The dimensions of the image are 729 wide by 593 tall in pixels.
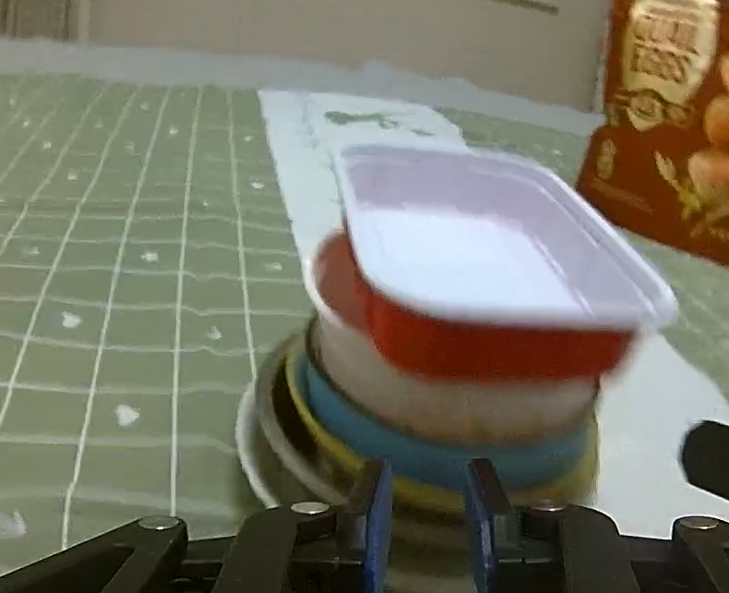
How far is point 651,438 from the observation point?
0.417 metres

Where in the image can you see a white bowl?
(466, 397)

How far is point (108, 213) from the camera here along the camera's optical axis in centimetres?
59.1

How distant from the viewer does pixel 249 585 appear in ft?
0.257

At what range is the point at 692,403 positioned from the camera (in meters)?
0.465

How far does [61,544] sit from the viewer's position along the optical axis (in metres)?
0.273

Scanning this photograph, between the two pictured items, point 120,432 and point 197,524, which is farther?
point 120,432

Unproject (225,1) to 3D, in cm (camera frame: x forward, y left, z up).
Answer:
(212.1, 47.4, 97.5)

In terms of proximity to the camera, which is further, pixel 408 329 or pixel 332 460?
pixel 332 460

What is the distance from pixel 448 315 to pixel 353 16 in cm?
219.7

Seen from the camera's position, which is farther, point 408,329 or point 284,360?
point 284,360

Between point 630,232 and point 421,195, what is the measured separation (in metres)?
0.540

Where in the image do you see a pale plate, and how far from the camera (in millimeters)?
(260, 453), 311 millimeters

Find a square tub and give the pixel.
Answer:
[494,263]

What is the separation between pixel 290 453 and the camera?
28.5 cm

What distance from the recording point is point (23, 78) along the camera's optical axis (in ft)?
3.230

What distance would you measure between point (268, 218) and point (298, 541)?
556 millimetres

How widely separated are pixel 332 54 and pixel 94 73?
1.282 meters

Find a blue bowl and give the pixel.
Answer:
(457,453)

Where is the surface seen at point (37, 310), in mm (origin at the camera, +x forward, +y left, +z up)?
(435, 224, -9)

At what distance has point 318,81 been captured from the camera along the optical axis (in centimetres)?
122.8
